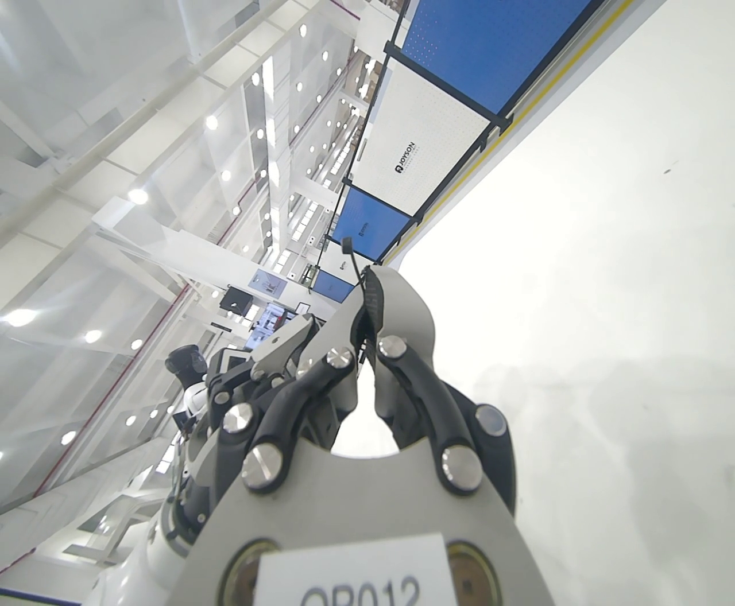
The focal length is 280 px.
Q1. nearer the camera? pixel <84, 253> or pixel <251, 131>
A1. pixel <84, 253>

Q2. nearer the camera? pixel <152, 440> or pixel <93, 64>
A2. pixel <93, 64>

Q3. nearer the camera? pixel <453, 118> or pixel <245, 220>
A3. pixel <453, 118>

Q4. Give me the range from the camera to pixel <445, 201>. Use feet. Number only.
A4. 8.4

